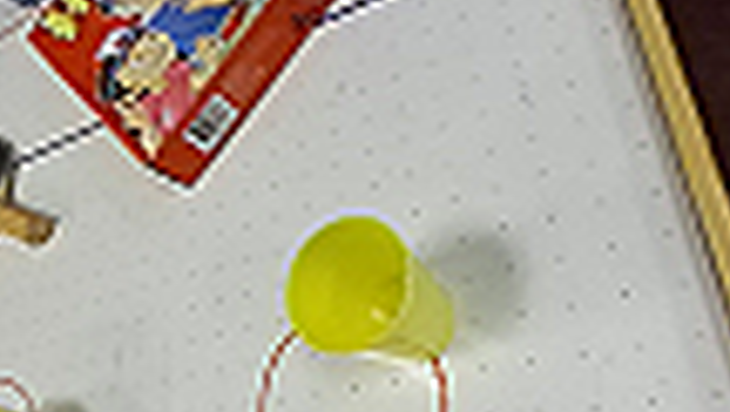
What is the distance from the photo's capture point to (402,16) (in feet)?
1.459

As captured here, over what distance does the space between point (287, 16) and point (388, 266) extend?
22.2 centimetres

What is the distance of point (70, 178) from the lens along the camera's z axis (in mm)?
573

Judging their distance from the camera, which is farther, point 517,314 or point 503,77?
point 503,77

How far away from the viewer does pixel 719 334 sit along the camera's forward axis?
279mm

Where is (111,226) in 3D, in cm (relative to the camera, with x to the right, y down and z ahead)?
(-21.8, 1.8, 51.8)

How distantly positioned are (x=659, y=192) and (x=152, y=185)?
1.253 ft

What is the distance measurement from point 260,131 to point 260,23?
79 mm

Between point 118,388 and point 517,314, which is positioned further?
point 118,388

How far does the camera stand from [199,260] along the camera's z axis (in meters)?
0.453

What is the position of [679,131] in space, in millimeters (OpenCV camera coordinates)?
(155, -36, 310)

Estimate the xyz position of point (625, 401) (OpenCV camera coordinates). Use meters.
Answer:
(0.122, 0.092, 0.286)

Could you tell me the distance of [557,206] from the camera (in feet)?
1.111

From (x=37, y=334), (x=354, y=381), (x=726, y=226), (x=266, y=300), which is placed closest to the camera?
(x=726, y=226)

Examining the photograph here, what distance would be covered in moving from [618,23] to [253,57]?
0.249 metres

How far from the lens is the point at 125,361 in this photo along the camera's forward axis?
452 millimetres

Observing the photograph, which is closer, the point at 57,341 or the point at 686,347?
the point at 686,347

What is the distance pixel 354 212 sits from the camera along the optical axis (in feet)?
1.318

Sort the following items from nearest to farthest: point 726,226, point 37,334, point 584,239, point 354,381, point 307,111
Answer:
1. point 726,226
2. point 584,239
3. point 354,381
4. point 307,111
5. point 37,334

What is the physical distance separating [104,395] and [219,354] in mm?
113

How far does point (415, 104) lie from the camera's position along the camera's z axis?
1.348 ft

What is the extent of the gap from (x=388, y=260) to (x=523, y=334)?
0.082 m

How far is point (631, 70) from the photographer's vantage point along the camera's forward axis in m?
0.348
